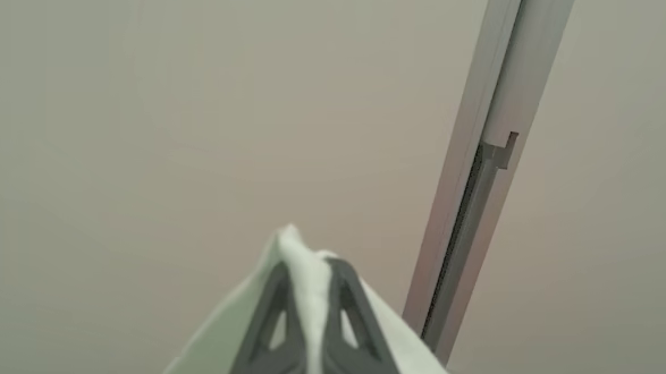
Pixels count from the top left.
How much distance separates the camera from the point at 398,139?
47.9 cm
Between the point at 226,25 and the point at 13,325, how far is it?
31.5 cm
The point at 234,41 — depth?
42.7 cm
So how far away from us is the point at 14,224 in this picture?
43.8 cm
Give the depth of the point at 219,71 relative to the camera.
43.1 cm
